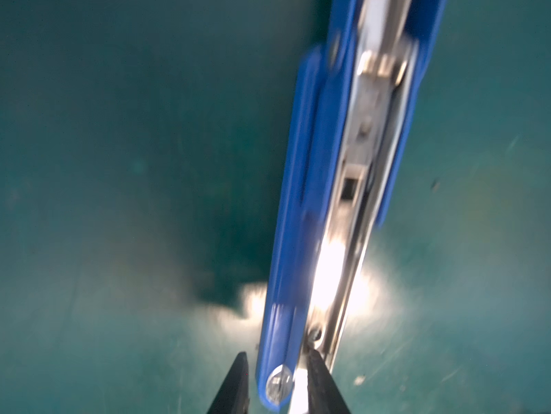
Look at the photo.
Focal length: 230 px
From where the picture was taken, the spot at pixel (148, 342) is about 0.11 meters away.
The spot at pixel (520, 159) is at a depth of 0.10 meters.
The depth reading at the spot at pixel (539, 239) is 0.11 meters.
